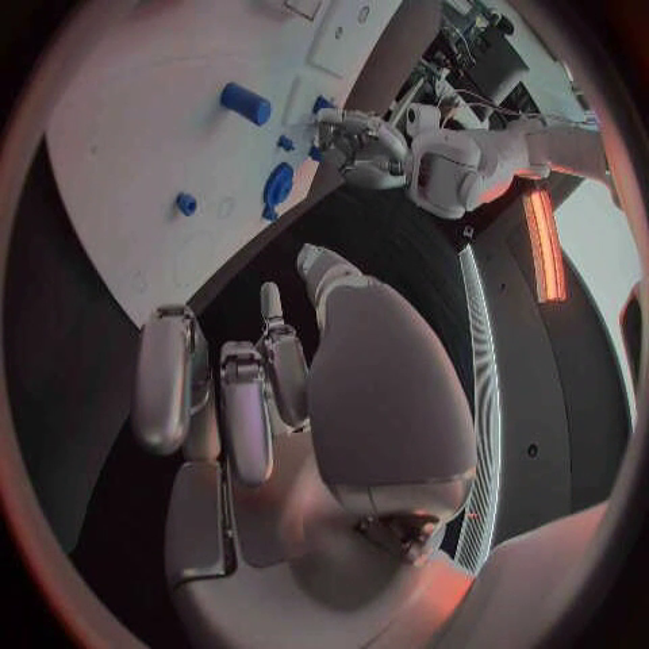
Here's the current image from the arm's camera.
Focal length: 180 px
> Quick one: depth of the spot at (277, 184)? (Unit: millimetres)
230
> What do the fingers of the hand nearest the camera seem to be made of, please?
They seem to be made of smooth grey metal or hard plastic.
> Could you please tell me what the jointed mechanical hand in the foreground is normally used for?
It is normally used for grasping and handling objects.
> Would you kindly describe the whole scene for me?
A large grey robotic hand fills the foreground of a round, fisheye-style view, with a second robotic hand and arm at the upper right. Several blue objects, including a cylinder, rest on a pale surface at the upper left. A glowing orange-red light strip and a dark floor are visible on the right, with equipment and cables in the background.
